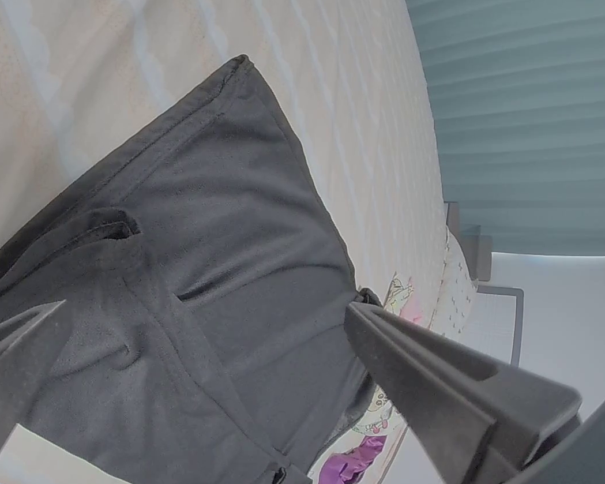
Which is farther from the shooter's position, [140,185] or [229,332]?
[229,332]

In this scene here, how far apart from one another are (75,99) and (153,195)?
0.252ft

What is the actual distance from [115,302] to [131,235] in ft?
0.141

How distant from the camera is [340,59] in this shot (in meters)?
0.397

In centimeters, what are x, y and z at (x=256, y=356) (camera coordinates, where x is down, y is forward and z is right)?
(11.3, 29.4, -3.9)

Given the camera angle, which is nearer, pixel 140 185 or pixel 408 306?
pixel 140 185

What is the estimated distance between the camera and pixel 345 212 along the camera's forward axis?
435 mm

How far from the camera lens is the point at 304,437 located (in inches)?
17.18

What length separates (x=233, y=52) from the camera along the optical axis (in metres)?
0.219

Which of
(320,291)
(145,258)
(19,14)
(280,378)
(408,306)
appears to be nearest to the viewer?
(19,14)

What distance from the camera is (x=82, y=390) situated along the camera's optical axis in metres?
0.145

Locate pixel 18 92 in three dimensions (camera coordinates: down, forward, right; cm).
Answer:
(-6.9, 9.1, -13.8)

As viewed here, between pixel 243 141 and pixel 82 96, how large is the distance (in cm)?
13.1

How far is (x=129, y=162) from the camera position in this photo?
0.506 feet

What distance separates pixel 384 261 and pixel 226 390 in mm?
442

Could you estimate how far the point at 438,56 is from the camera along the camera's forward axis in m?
1.284

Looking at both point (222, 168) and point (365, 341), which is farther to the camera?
point (222, 168)

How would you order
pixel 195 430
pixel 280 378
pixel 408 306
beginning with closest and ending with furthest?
pixel 195 430
pixel 280 378
pixel 408 306

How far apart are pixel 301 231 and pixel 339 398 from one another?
354mm

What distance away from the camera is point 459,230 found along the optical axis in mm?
2022

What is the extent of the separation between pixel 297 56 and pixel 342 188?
0.611 feet

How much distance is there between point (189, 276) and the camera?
0.678 feet

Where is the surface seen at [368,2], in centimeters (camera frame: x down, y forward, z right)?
(-48.8, 53.0, 17.8)
